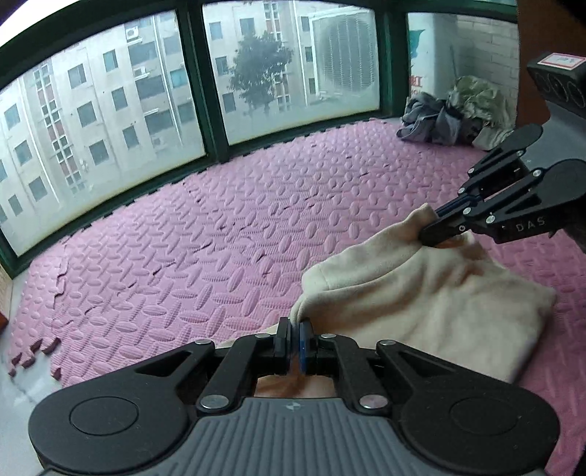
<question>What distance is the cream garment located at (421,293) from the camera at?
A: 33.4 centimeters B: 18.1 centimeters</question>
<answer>B</answer>
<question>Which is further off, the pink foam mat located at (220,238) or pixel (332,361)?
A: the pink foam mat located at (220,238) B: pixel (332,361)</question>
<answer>A</answer>
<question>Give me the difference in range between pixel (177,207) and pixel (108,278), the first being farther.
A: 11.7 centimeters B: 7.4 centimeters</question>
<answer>A</answer>
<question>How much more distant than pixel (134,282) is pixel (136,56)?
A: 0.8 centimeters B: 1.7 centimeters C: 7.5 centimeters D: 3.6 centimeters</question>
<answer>C</answer>
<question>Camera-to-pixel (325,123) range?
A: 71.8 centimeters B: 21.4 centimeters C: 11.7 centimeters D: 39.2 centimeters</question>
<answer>A</answer>
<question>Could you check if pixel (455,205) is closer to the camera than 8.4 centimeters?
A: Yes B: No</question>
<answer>B</answer>
